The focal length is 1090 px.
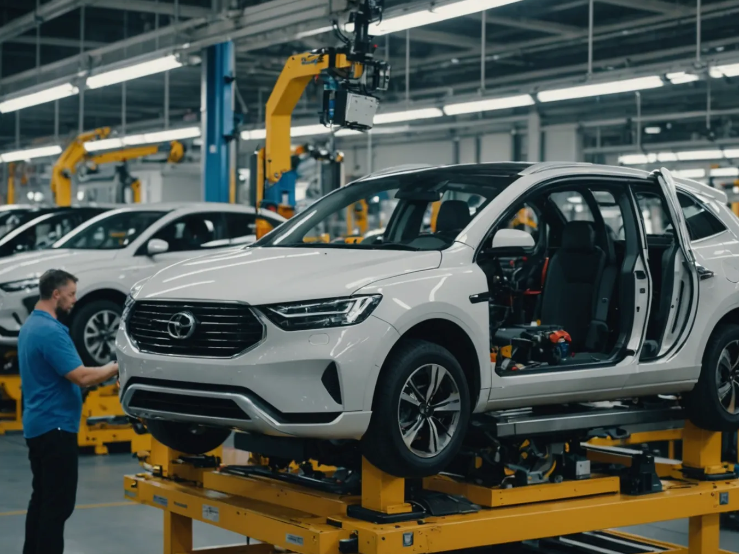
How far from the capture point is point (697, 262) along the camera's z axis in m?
5.23

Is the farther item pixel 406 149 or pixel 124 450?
pixel 406 149

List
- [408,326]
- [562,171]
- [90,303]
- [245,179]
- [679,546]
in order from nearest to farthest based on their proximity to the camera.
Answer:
[408,326] < [562,171] < [679,546] < [90,303] < [245,179]

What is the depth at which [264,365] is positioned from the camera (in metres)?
4.03

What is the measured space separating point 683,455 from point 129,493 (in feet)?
9.02

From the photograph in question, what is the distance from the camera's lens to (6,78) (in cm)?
2172

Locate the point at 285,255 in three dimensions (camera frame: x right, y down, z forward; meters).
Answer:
(-0.36, -0.09, 4.66)

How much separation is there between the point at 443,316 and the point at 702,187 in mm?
2156

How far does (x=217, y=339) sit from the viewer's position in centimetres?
422

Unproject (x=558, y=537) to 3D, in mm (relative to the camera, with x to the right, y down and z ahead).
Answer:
(996, 1375, 5742)

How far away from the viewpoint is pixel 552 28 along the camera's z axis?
17.4 m

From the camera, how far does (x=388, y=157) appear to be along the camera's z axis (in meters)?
29.5

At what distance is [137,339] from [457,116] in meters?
21.3

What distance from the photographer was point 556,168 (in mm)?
4967

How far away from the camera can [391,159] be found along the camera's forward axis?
29.3 meters

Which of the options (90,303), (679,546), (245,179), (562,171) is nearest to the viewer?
(562,171)

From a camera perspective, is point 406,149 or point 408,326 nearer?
point 408,326

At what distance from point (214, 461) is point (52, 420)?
812 millimetres

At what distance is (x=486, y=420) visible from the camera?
180 inches

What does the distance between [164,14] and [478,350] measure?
14.5 m

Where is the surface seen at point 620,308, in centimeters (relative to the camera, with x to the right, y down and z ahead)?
(117, 15, 509)

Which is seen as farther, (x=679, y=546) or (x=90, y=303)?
(x=90, y=303)

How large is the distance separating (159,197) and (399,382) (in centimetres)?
2977
